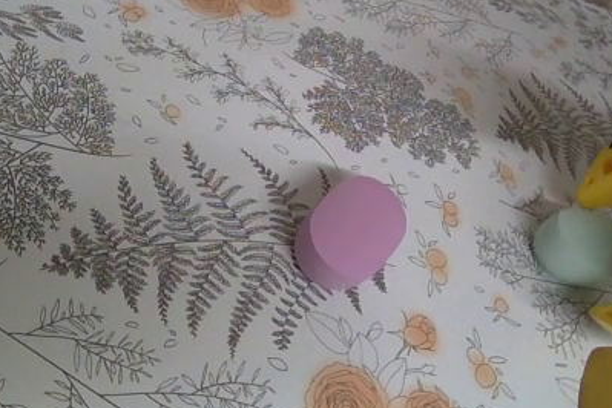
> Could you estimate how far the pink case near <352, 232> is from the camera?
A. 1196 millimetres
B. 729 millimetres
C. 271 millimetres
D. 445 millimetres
C.
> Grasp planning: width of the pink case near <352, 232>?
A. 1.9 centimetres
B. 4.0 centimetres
B.
